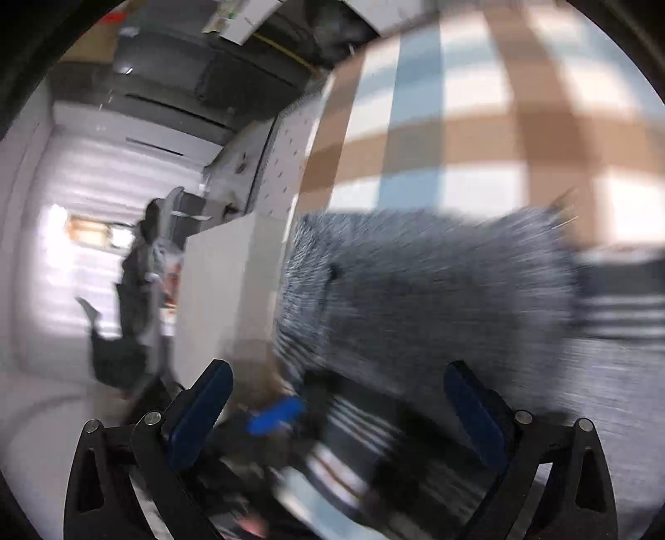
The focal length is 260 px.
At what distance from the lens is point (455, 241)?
15.7 cm

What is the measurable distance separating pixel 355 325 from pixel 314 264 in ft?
0.259

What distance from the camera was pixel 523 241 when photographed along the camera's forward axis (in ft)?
0.408

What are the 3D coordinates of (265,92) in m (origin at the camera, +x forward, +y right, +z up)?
(1.259, -0.497, 1.269)

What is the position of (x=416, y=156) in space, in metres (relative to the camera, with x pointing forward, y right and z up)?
(0.187, 0.062, 0.109)

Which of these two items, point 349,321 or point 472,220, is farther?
point 349,321

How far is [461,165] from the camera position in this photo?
159mm

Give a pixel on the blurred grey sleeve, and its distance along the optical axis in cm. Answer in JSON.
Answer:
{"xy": [415, 290], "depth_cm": 17.2}

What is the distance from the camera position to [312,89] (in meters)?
1.130

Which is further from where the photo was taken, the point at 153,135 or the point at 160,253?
the point at 153,135

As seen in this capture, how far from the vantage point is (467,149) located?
15.6cm

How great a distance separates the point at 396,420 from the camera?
6.36 inches

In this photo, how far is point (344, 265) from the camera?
22.2 cm

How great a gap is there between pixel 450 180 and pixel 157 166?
3136mm

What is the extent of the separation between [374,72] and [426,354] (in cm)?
32.8

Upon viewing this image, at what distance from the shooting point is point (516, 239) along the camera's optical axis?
0.127m

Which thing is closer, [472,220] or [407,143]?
[472,220]

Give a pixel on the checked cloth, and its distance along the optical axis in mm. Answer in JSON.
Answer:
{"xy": [456, 124], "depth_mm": 162}

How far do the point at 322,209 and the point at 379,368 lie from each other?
0.546ft
